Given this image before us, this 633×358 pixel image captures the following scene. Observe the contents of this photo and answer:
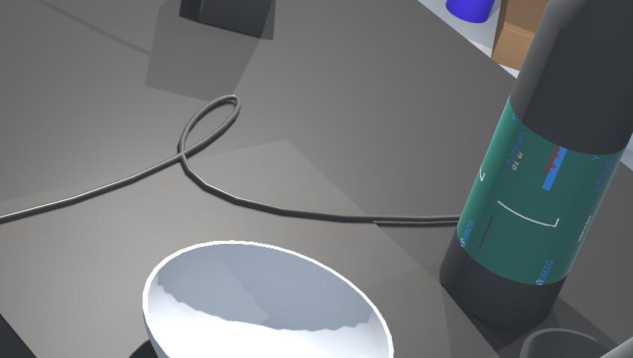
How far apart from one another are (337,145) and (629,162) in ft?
4.847

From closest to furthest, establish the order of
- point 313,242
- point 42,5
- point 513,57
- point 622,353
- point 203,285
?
point 622,353
point 203,285
point 313,242
point 42,5
point 513,57

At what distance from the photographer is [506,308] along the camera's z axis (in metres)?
1.253

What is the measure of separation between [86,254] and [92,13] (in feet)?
1.090

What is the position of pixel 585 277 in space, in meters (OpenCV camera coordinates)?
(0.207, 0.076, 1.347)

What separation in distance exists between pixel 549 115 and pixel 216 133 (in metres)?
0.297

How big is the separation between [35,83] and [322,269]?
309 millimetres

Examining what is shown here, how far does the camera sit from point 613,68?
1.142 metres

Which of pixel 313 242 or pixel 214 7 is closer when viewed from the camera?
pixel 313 242

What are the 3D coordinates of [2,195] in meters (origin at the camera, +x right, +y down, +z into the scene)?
(-0.220, 0.011, 1.225)

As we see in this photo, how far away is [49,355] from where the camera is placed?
110.0cm

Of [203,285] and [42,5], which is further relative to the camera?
[42,5]

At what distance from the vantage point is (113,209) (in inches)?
48.98

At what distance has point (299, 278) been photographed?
118.8 cm

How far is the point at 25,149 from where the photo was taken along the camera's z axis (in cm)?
127.7

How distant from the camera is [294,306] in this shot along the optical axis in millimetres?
1185

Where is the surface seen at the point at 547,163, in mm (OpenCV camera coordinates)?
(157, -10, 1187)

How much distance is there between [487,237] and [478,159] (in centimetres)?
22.0

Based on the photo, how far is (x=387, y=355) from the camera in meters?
1.127

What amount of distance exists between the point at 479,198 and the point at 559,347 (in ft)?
0.456

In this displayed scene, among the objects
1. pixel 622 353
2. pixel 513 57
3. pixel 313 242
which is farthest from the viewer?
pixel 513 57

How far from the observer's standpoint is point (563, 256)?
1237 millimetres
